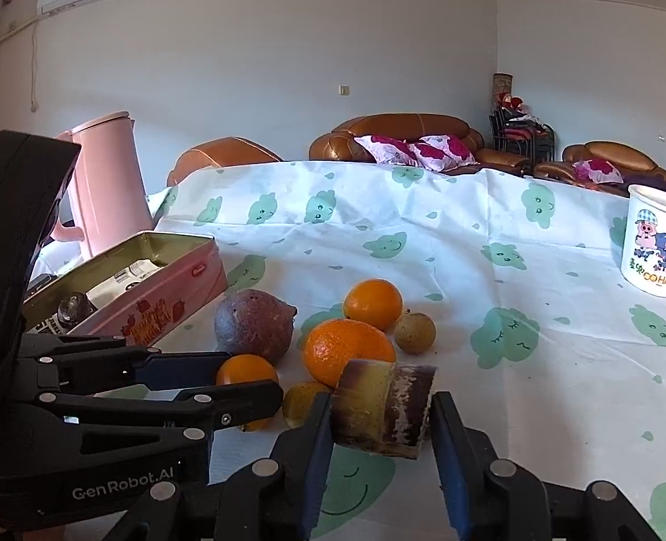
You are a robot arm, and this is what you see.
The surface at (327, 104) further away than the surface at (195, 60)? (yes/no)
yes
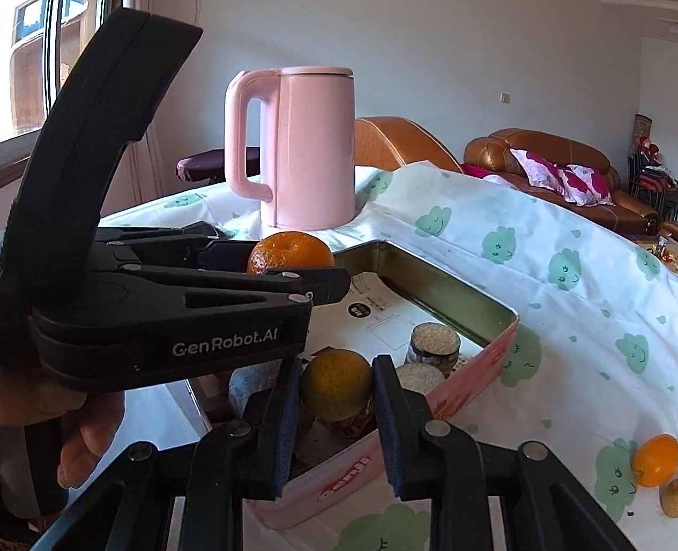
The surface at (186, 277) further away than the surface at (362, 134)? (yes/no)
no
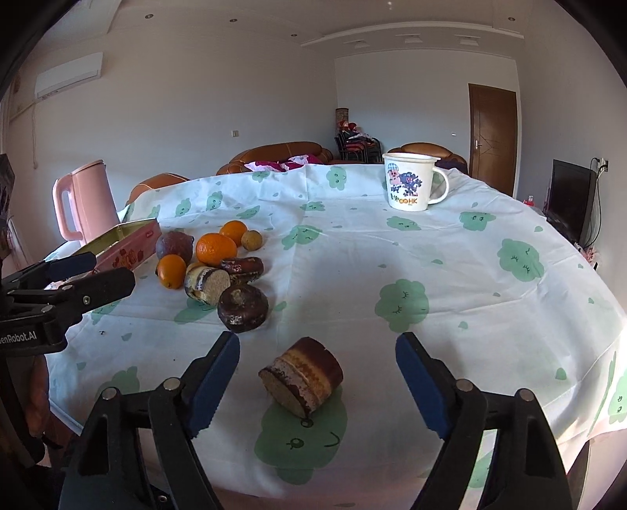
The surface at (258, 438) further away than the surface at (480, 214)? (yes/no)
no
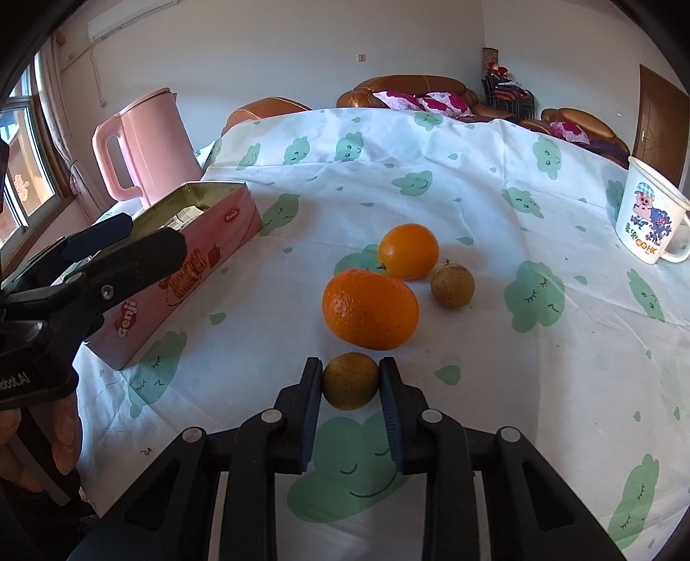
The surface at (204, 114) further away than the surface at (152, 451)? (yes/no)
yes
